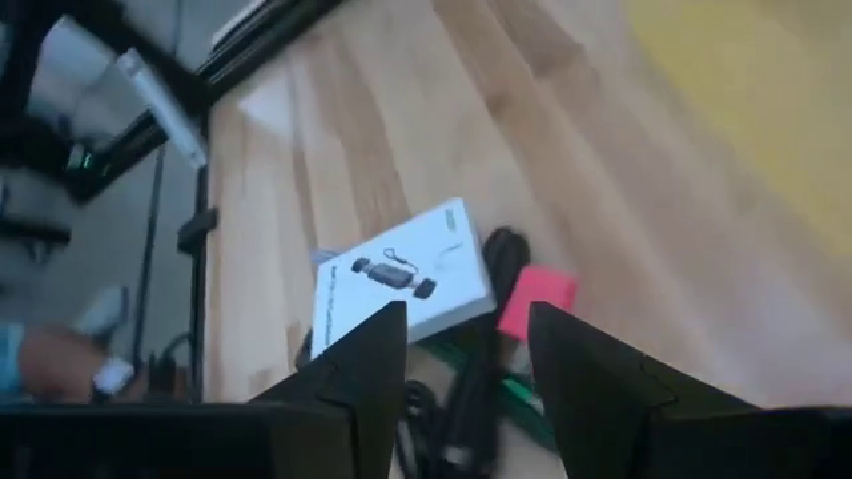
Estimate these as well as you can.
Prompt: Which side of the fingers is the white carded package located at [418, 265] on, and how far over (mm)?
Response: 17 mm to the left.

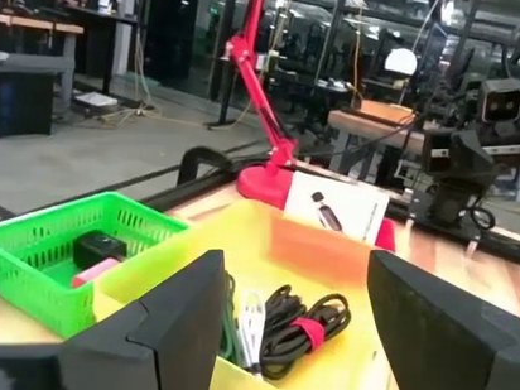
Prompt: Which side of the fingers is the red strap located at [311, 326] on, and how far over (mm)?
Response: 32 mm to the right.

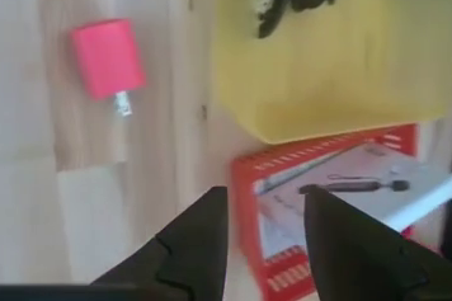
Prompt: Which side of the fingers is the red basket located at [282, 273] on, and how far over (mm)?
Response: 32 mm to the right.

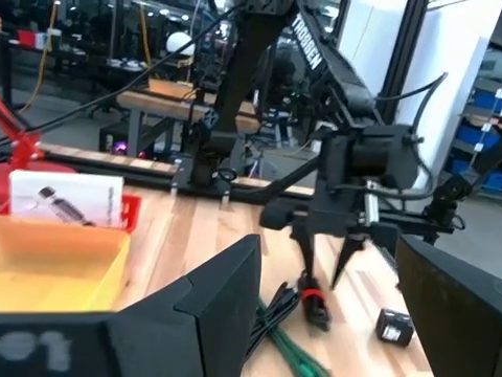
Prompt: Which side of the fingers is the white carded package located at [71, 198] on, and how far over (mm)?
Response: 298 mm to the left.

